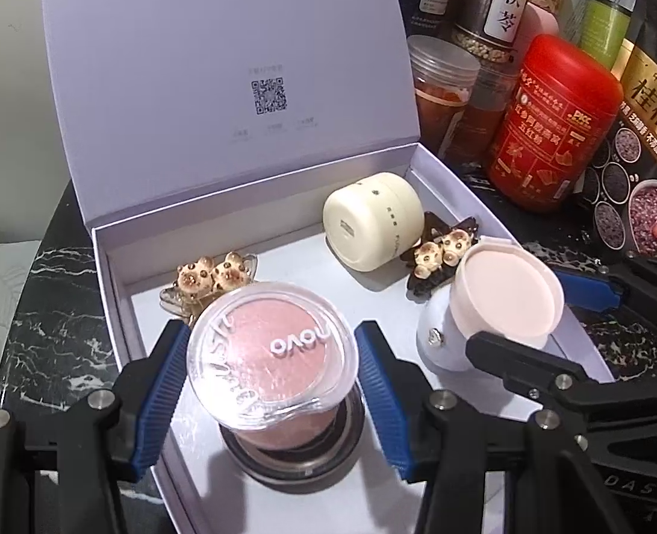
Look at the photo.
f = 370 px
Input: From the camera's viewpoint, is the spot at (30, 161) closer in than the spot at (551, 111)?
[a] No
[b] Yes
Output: a
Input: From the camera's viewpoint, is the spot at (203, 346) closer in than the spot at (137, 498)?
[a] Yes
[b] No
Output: a
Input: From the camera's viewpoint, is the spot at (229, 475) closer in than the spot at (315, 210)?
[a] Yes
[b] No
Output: a
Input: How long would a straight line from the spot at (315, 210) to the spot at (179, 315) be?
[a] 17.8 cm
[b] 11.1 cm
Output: b
